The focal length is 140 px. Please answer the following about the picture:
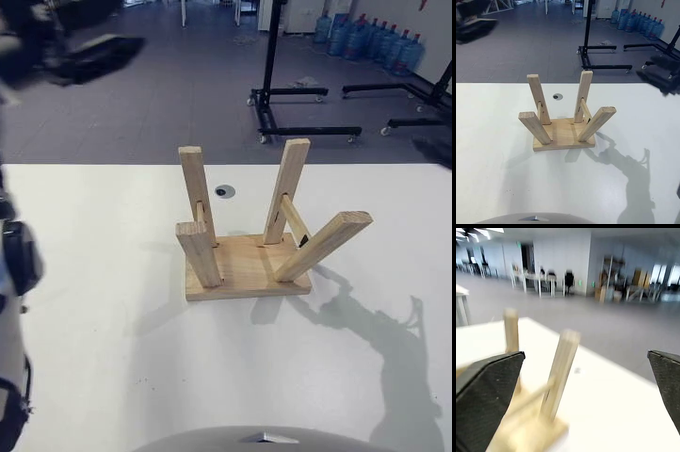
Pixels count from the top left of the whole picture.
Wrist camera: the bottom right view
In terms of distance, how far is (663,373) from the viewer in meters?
0.075

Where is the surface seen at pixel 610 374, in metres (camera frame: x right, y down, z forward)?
(0.159, 0.129, 0.508)

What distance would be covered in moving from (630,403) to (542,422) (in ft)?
0.825

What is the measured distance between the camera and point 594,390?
43.9 centimetres

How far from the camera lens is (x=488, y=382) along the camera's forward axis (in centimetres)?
7.0

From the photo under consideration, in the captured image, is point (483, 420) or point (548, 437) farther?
point (548, 437)

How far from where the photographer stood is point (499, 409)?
0.076 metres

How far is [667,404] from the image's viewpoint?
7.3 cm

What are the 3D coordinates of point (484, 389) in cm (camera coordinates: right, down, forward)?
(-3.7, 2.2, 6.7)

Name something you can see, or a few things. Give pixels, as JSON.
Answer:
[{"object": "legs", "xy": [561, 373]}]

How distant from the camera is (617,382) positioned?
1.540ft

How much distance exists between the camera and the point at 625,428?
327mm

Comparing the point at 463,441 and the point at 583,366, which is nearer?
the point at 463,441

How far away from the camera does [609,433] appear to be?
0.315 meters

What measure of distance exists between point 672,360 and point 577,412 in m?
0.353

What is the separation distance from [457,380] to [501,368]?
0.063 ft

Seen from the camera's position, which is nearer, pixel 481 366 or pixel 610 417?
pixel 481 366

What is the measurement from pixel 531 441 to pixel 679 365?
0.321m
